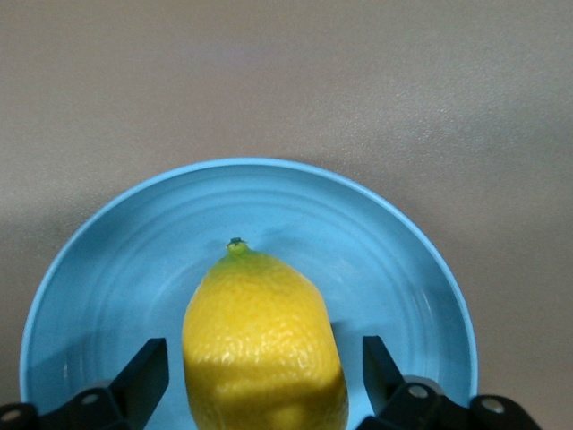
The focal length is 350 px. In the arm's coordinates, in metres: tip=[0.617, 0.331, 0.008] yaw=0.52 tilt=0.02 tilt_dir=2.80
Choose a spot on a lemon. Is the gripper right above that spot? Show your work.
Lemon: at (265, 346)
Where the gripper would land: (266, 336)
Offset right in the image ≈ 0.004 m
Offset up in the image ≈ 0.025 m (measured in the arm's xy plane; from this camera angle, the point appears below the landing spot)
Image right, in the arm's axes = (cos(yaw), sin(yaw)) = (cos(0.52), sin(0.52)) = (0.868, 0.497)
Image up, in the arm's axes = (-sin(yaw), cos(yaw)) = (-0.497, 0.868)
Move = offset right · image right + offset up · image up = 0.004 · (0.868, 0.497) + 0.025 · (-0.497, 0.868) = (-0.009, 0.024) m
Target = tip + move = (0.617, 0.331) + (-0.009, 0.024) = (0.608, 0.355) m
Length of the move = √((-0.009)² + 0.024²) = 0.026 m
Lined up (within 0.02 m)? 0.026 ≥ 0.02, so no
